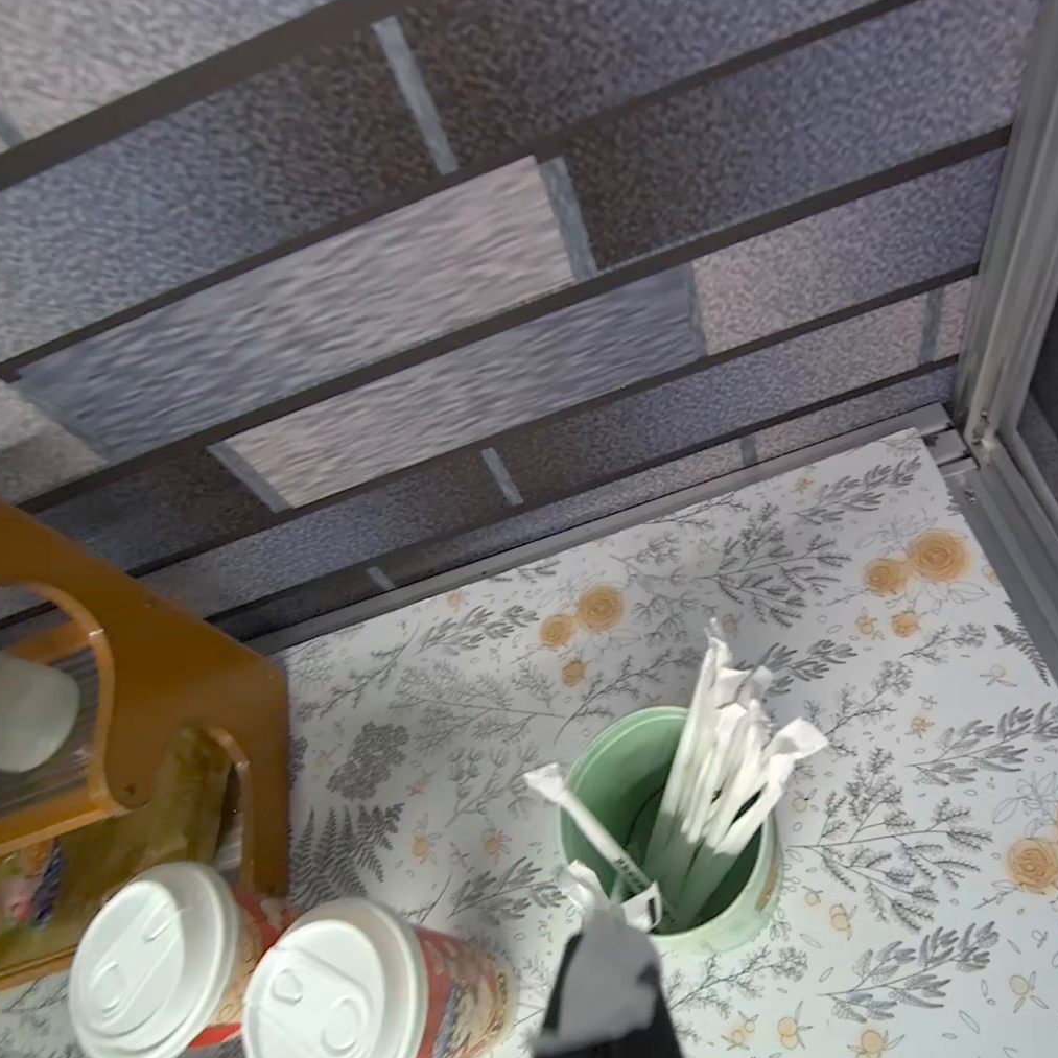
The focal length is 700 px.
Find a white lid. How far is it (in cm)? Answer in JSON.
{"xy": [339, 981], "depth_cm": 32.5}
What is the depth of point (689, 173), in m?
0.420
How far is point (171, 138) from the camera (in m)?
0.350
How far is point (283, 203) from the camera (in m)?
0.387
